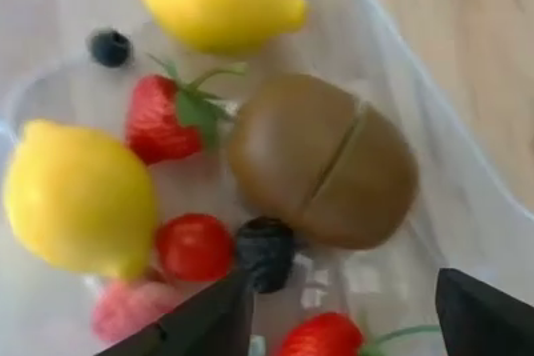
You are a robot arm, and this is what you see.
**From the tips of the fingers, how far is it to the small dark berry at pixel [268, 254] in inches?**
2 inches.

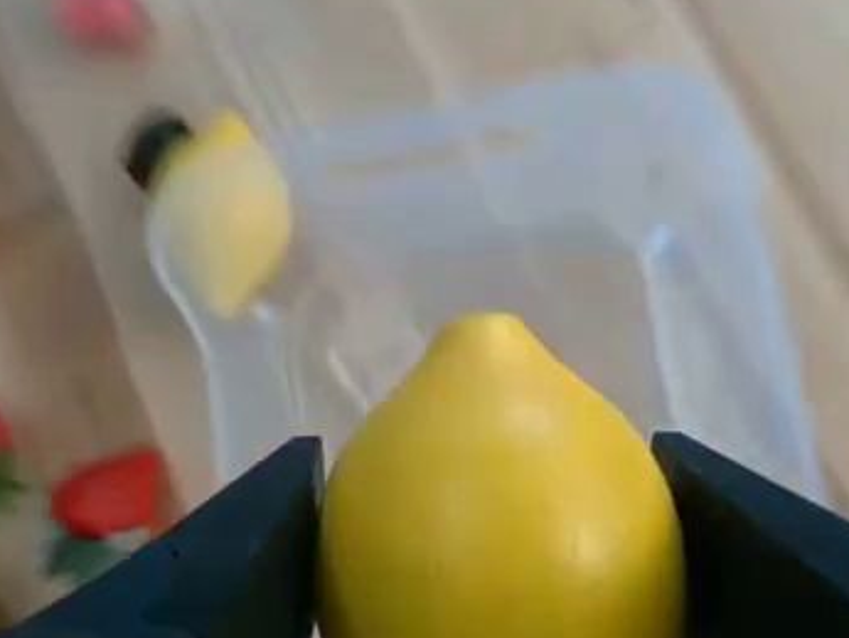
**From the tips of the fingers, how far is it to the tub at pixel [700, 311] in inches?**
7 inches.

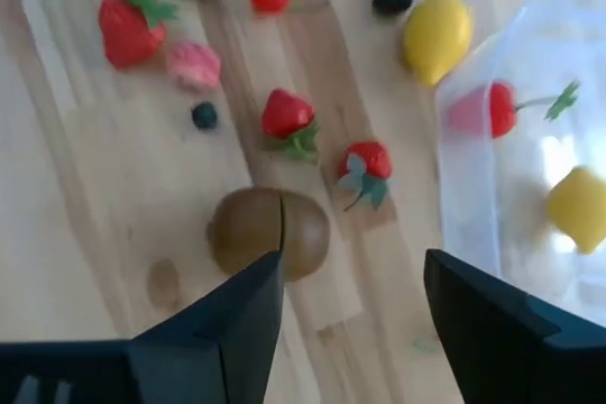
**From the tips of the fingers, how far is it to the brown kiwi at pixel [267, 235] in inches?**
3 inches.

